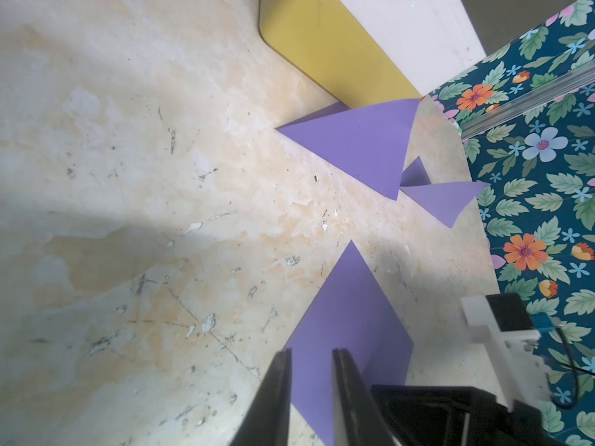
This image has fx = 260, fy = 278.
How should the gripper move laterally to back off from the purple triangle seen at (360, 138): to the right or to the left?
Left.
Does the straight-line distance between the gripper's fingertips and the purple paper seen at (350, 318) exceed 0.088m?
Yes.
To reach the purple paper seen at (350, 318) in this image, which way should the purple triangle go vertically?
Down.
